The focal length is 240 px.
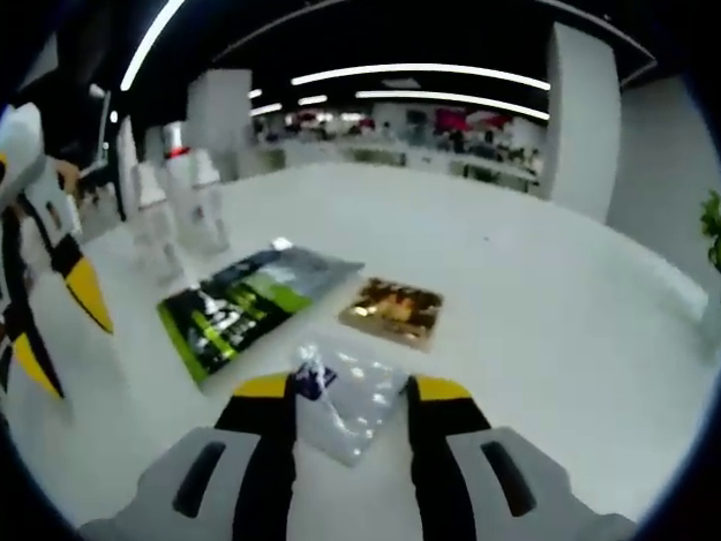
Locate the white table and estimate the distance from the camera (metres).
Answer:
[543, 303], 0.181 metres

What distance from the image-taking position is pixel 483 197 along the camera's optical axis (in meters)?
0.521

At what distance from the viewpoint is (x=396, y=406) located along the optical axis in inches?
4.41

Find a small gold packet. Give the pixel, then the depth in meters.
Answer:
(391,309), 0.178 meters

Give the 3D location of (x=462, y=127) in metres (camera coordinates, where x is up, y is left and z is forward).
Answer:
(2.582, -1.850, 3.621)

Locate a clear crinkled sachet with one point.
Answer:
(347, 398)

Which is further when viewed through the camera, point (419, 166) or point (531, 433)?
point (419, 166)

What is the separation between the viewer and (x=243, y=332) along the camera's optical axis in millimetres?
146

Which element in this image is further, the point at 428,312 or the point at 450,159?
the point at 450,159

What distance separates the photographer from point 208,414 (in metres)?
0.096

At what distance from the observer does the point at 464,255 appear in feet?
0.842

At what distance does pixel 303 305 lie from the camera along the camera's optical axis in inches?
6.74

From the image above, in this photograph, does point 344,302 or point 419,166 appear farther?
point 419,166

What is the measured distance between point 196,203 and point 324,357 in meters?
0.212

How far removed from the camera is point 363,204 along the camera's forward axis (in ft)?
1.340

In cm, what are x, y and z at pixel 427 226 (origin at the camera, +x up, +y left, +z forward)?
(6.0, -9.2, 32.7)

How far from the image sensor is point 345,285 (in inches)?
8.02

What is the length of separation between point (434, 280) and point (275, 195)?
1.310ft

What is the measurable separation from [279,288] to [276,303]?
0.063 feet
